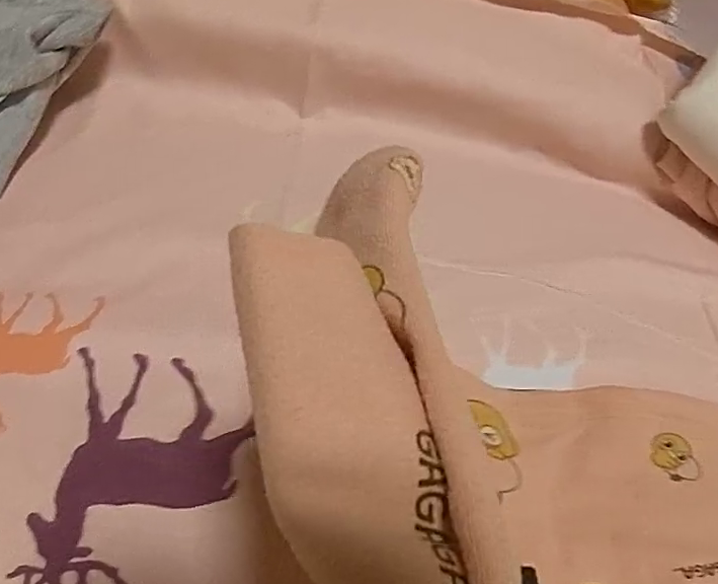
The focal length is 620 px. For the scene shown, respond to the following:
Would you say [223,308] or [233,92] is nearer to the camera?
[223,308]

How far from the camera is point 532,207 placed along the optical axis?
14.16 inches

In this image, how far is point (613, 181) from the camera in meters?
0.40

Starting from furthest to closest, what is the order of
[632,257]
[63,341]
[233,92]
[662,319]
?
[233,92] → [632,257] → [662,319] → [63,341]

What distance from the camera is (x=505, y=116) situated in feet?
1.26

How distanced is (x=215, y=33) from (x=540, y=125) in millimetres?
215

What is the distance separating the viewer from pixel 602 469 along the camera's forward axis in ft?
0.75

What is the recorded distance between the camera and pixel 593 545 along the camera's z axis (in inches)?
8.10

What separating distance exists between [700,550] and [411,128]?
294 millimetres

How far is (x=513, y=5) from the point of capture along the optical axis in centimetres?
40.5

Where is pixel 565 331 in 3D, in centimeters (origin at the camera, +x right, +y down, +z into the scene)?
(10.0, 1.7, 29.0)

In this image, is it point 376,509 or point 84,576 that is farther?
point 84,576

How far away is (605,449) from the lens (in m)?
0.24

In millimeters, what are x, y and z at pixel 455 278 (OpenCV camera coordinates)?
(46, -7, 301)

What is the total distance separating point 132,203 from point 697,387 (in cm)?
30.5

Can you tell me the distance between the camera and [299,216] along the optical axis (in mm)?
313

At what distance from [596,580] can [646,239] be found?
0.790 feet
